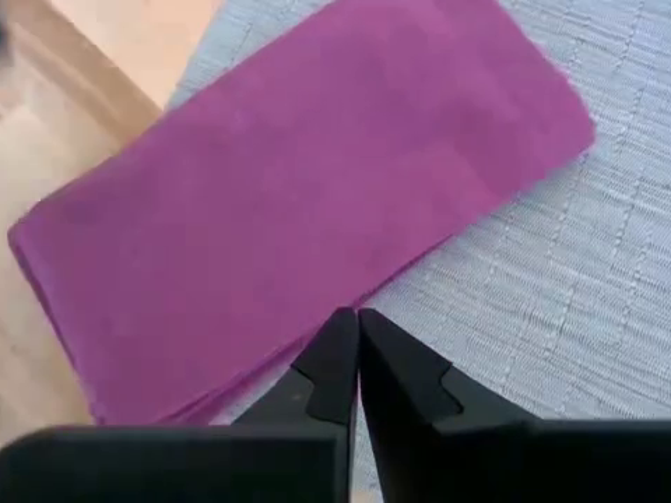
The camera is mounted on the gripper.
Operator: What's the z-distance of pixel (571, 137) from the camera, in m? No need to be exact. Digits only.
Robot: 0.20
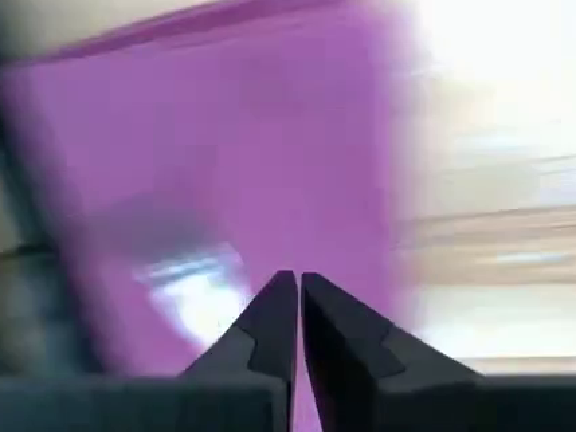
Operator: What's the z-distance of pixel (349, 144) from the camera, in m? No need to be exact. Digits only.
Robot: 0.14
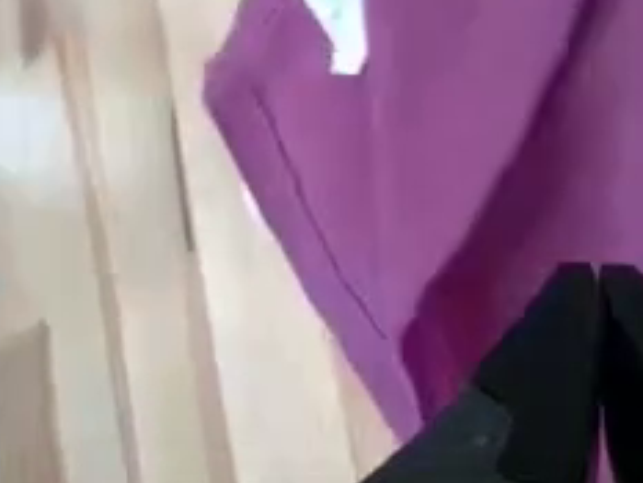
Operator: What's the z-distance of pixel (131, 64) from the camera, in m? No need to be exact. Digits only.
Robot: 0.29
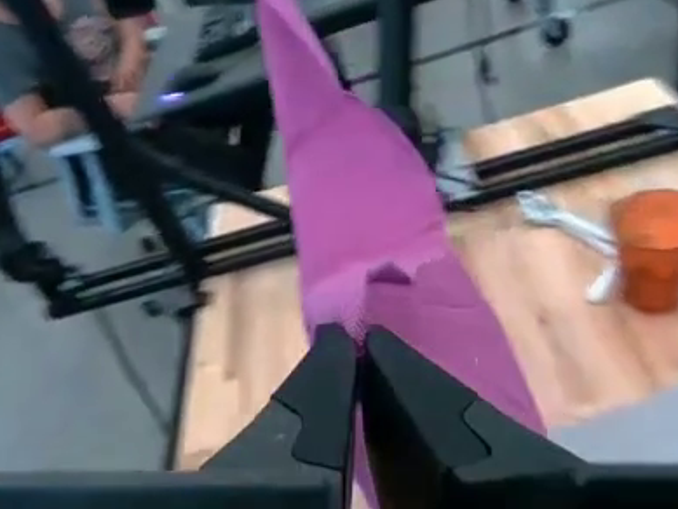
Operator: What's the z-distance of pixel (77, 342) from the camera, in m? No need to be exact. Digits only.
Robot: 2.11
